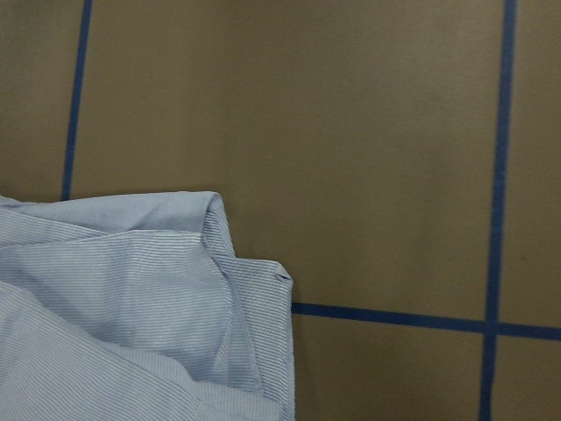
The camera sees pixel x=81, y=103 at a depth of 39.8cm.
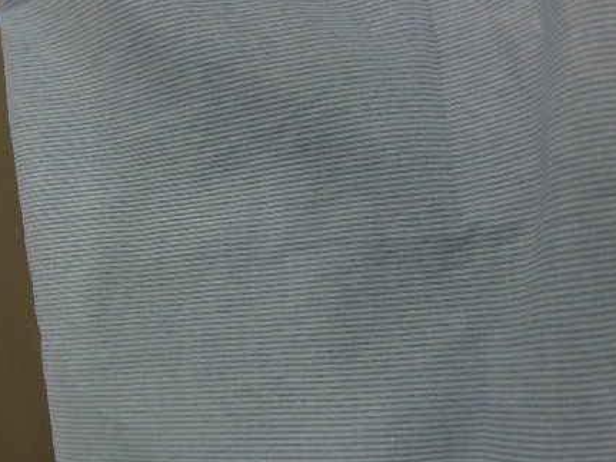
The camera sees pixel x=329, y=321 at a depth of 28.5cm.
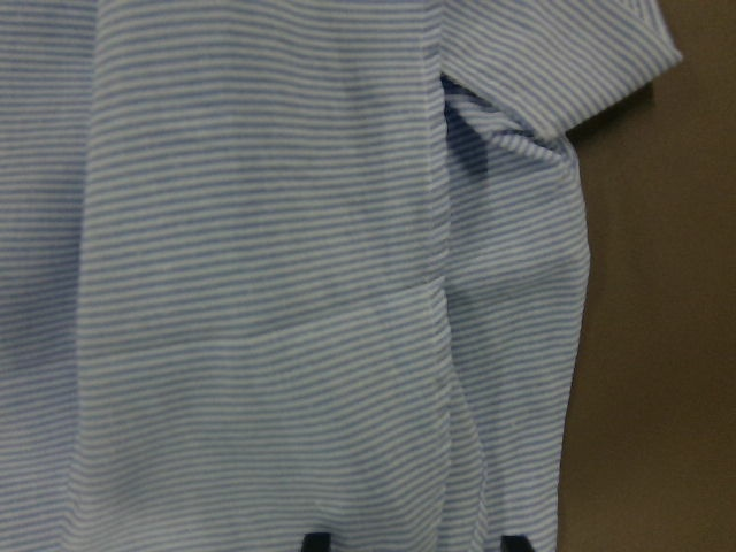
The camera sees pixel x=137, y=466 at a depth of 13.6cm.
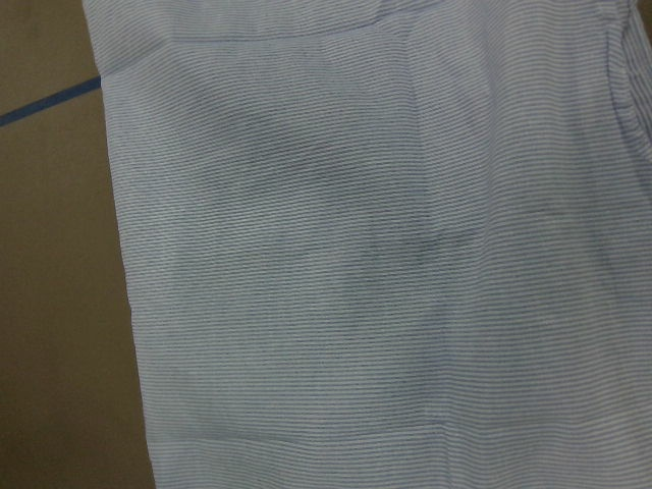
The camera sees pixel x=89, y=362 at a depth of 36.8cm.
